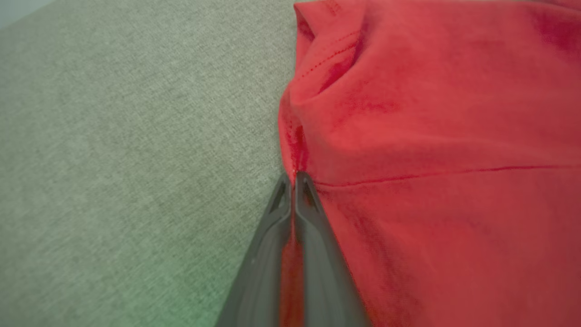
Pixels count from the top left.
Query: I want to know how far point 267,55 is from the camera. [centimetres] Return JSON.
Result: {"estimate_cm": 11.9}
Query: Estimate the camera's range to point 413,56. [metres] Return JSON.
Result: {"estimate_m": 0.111}
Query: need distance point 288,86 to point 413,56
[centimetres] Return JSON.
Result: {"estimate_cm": 6.8}
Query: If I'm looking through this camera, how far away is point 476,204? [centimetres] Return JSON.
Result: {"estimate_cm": 9.0}
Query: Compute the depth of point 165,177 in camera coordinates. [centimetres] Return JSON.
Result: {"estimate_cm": 9.8}
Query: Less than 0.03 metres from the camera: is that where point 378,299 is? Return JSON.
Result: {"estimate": false}
